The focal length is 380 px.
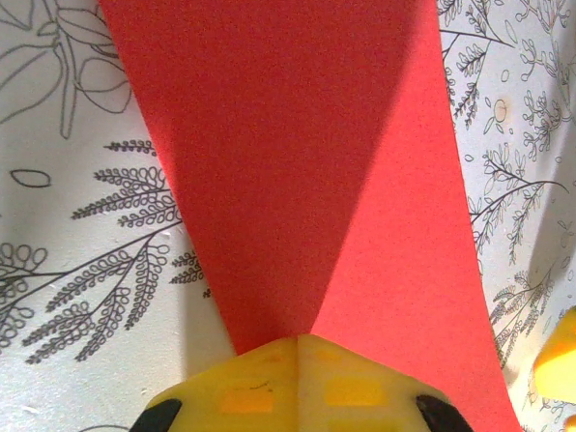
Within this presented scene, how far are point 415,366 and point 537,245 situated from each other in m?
0.094

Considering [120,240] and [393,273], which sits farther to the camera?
[393,273]

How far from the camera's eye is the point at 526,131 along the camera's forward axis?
6.19 inches

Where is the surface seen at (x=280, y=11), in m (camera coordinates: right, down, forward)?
(-0.002, -0.047, 0.087)

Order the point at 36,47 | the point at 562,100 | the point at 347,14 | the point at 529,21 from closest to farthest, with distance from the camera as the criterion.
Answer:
the point at 36,47 → the point at 347,14 → the point at 529,21 → the point at 562,100

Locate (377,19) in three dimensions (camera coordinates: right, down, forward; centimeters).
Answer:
(2.5, -5.4, 10.4)

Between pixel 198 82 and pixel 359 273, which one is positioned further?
pixel 359 273

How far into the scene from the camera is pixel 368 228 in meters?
0.107

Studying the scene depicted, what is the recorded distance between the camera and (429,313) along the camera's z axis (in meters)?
0.127

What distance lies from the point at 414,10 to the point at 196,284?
100 mm

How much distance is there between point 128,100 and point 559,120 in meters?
0.191

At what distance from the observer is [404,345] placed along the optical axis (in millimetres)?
120

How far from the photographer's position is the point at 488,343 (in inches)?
5.90

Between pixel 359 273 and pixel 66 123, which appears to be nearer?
pixel 66 123

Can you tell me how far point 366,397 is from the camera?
0.216 feet

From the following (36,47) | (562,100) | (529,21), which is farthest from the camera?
(562,100)

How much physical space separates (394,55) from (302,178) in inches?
1.93

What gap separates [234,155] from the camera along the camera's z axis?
83mm

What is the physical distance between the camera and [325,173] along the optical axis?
97 millimetres

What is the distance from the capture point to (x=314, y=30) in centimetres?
9.3

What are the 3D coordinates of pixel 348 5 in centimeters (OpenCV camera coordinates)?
(1.6, -5.5, 9.8)

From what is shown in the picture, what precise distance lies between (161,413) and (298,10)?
0.292ft

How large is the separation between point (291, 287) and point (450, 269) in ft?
0.225
